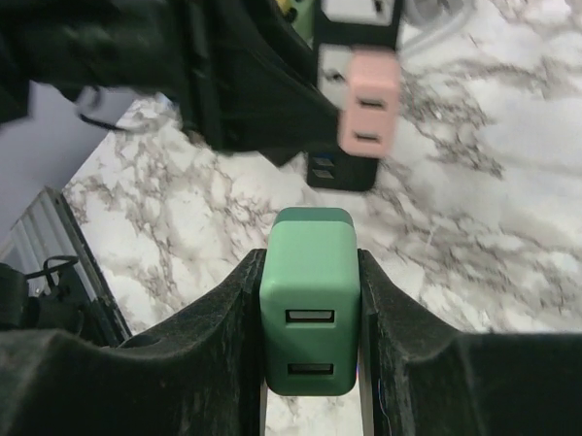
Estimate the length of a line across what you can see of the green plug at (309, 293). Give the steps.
Actual size ≈ 5.8 cm
Endpoints: (309, 208), (309, 395)
Apparent size = 395 − 208 = 187 px
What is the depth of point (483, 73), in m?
0.400
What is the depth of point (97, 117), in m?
0.688
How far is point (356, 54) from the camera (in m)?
0.216
